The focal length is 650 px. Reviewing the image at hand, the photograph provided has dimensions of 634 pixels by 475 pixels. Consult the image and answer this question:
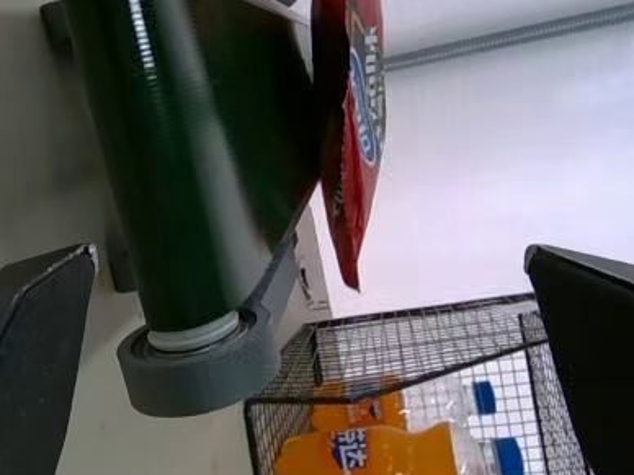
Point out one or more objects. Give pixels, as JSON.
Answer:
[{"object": "bag", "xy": [352, 87]}]

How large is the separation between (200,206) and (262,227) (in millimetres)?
26

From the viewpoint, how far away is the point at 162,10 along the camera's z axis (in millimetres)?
137

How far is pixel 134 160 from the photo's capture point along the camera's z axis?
0.456 ft

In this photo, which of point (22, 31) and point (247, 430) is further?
point (247, 430)

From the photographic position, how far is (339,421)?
0.454 m

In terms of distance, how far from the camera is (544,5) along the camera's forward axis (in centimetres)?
84.5

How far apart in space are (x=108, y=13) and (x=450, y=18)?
785 mm

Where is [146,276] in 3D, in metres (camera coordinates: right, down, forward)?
(-0.039, 0.009, 0.145)

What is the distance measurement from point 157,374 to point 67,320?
0.056 meters

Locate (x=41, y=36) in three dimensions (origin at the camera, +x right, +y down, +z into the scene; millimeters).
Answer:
(-93, -69, 211)

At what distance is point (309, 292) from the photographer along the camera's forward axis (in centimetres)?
57.1

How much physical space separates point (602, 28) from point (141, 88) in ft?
2.838

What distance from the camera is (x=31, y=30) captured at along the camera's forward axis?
204mm

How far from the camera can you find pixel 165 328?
146 millimetres

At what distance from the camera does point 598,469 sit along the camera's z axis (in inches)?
3.52

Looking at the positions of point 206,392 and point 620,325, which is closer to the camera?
point 620,325

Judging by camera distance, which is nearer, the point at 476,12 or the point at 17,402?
the point at 17,402
